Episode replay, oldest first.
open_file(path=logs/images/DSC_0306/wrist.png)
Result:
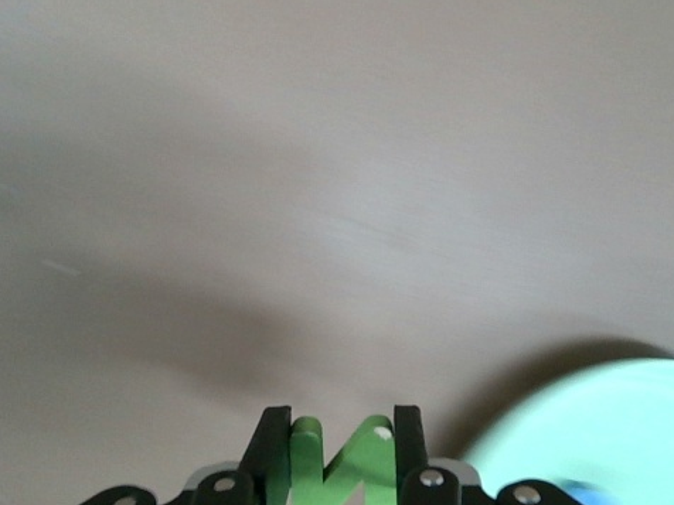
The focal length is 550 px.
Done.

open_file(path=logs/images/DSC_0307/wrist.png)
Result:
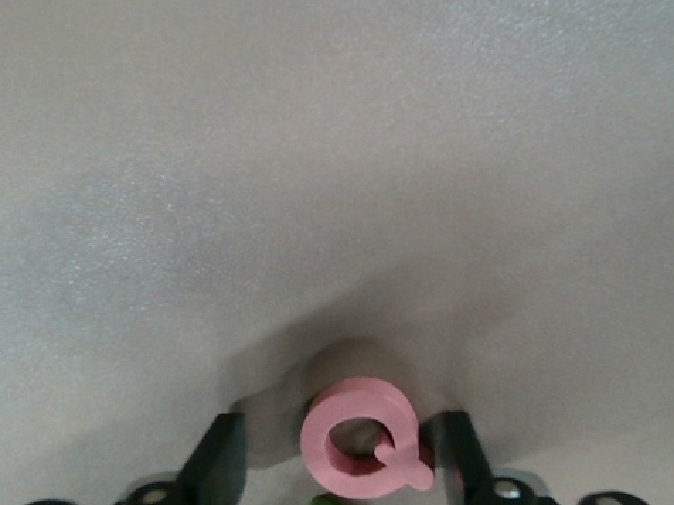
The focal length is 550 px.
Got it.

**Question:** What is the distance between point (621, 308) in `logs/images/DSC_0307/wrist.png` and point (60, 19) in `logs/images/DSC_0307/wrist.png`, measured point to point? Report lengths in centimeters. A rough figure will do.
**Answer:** 16

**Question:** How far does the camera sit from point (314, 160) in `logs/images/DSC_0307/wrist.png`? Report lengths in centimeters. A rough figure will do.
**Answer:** 14

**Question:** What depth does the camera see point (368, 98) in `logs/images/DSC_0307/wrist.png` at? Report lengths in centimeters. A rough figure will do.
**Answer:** 13

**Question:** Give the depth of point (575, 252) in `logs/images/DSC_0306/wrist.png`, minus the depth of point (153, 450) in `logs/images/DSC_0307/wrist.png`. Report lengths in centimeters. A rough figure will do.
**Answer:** 7

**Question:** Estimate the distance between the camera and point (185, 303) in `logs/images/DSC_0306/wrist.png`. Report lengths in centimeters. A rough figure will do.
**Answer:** 22

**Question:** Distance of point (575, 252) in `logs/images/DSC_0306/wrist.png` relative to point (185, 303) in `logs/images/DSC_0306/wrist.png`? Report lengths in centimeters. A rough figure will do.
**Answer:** 17

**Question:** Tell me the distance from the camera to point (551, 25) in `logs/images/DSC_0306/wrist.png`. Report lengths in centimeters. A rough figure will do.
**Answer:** 23

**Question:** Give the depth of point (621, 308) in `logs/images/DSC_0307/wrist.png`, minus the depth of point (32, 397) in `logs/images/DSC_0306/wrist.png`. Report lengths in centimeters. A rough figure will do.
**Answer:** -8

